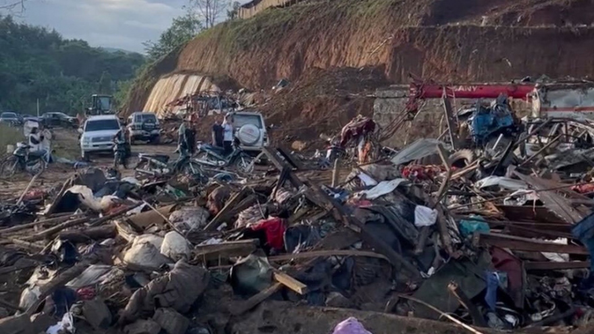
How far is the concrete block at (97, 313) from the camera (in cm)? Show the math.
Endpoints: (96, 297), (96, 329)
Physical size ≈ 28.4 cm
Apparent size = 329 - 297 = 32 px
Focal length ≈ 810 px
Distance = focal length · physical size / apparent size = 810 · 28.4 / 32 = 718.9 cm
